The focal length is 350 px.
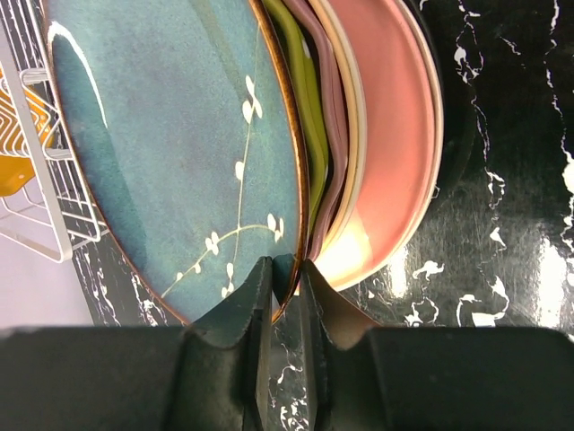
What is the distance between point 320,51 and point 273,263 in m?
0.086

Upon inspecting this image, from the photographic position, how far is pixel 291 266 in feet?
0.449

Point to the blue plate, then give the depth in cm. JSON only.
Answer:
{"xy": [170, 153], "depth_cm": 20.2}

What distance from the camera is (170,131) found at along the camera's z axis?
0.195 metres

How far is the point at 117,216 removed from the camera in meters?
0.248

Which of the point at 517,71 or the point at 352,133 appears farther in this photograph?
the point at 517,71

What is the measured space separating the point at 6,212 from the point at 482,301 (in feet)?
2.514

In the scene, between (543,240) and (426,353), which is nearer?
(426,353)

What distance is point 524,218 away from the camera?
0.639 feet

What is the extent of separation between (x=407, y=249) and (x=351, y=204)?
9.6 cm

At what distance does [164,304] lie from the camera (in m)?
0.231

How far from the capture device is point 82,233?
22.93 inches

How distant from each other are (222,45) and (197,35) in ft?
0.061

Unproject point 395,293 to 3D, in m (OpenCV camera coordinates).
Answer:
(0.078, 0.055, 0.260)

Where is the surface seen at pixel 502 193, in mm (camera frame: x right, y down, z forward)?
(120, -15, 197)

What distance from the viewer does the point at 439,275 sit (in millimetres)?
235

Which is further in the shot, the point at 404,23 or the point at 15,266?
the point at 15,266

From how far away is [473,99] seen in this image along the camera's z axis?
19.2 cm
